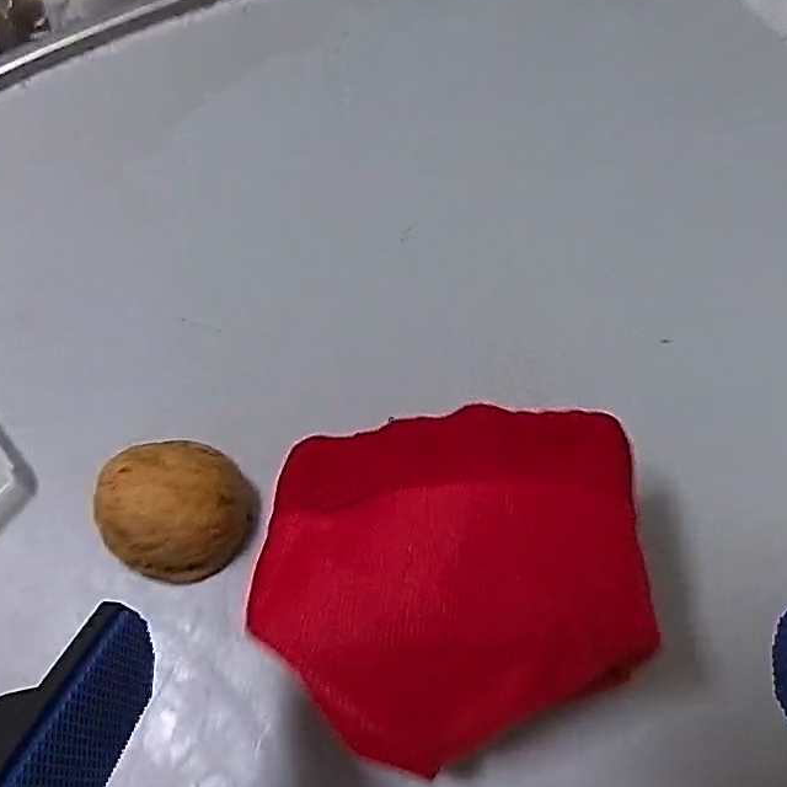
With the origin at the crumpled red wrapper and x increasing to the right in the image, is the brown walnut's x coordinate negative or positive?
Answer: negative
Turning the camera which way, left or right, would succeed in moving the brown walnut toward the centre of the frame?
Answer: left
